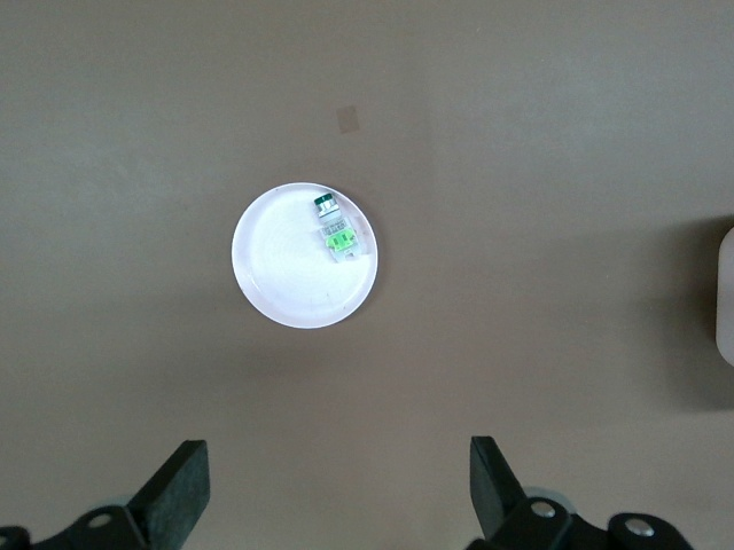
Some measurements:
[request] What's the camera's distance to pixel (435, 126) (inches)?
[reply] approximately 21.1 inches
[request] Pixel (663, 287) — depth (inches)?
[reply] approximately 22.0 inches
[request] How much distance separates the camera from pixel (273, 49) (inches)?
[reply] approximately 20.8 inches
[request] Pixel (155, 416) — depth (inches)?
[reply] approximately 24.7 inches
